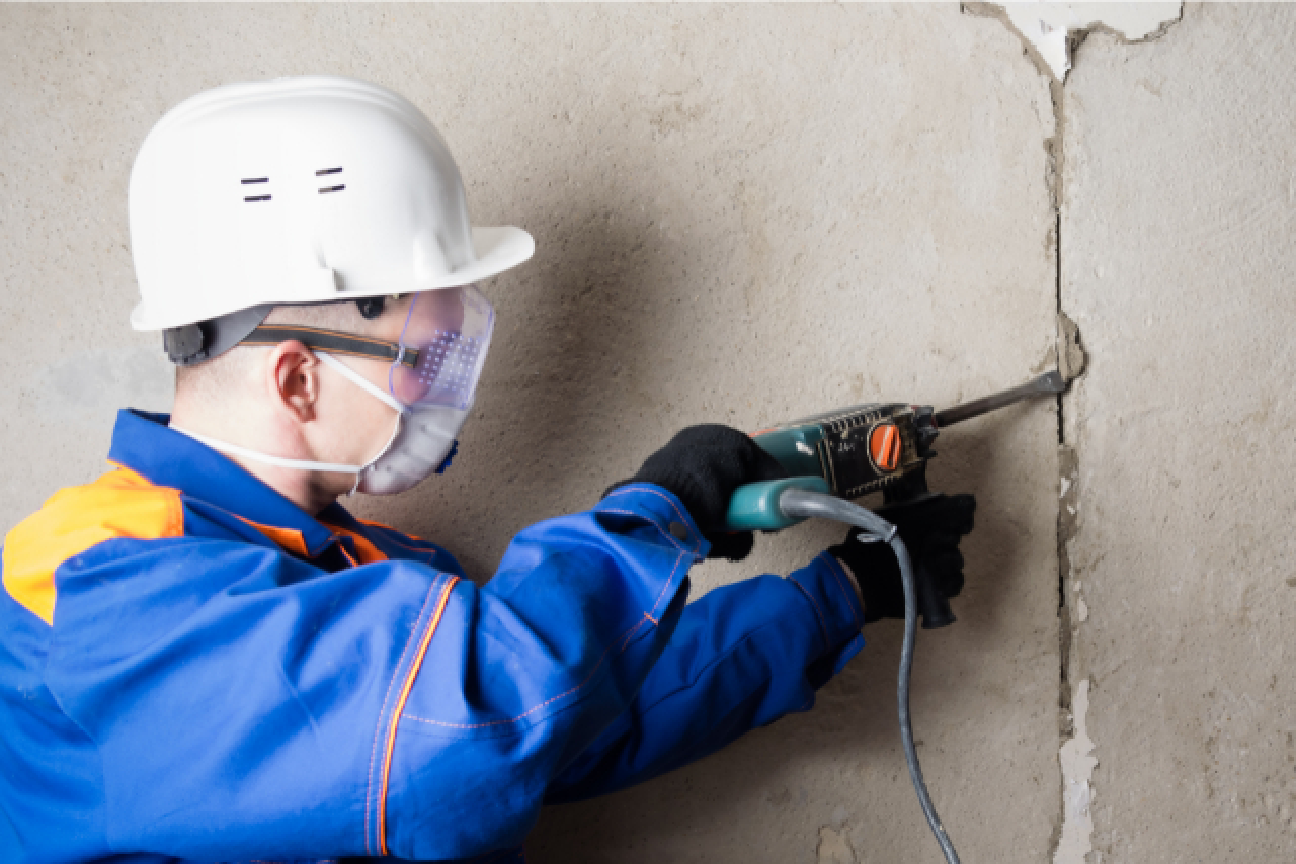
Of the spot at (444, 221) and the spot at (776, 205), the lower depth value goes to the spot at (444, 221).
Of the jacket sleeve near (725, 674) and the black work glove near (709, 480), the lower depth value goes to the black work glove.
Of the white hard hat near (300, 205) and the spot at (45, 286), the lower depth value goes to the white hard hat near (300, 205).
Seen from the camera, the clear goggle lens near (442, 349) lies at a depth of 744 mm.
